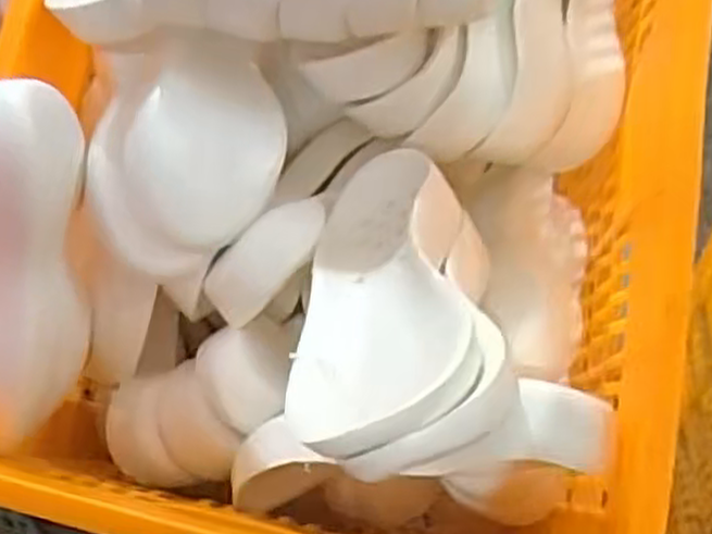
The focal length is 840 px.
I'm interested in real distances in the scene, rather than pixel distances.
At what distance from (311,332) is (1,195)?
225mm

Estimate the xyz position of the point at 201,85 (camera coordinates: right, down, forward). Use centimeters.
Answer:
(-12.2, -14.3, 64.5)

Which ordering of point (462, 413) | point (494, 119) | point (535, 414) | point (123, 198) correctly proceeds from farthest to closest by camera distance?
1. point (494, 119)
2. point (123, 198)
3. point (535, 414)
4. point (462, 413)

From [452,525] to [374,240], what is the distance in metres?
0.37

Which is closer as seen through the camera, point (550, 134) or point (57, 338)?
point (57, 338)

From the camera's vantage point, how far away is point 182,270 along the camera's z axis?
0.60m

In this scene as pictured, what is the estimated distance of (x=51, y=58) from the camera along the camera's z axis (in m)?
0.61

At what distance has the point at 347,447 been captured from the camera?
0.42m

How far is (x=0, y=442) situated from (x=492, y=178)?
1.528 feet

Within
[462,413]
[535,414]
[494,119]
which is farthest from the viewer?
[494,119]

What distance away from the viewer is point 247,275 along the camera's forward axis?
0.61m

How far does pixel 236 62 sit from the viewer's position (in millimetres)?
620

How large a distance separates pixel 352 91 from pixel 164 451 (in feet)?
1.02

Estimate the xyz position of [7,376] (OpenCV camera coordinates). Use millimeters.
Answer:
(-260, 82, 595)

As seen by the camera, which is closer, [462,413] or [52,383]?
[462,413]

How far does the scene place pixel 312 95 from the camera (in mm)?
645

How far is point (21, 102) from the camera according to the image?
1.707 feet

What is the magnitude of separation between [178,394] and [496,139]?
1.009 ft

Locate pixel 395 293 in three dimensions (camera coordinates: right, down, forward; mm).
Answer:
(23, 17, 539)

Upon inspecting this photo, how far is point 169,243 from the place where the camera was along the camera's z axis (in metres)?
0.59

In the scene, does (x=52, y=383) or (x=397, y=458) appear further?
(x=52, y=383)

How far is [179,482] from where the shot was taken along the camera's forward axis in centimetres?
63.6

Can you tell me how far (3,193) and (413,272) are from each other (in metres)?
0.27
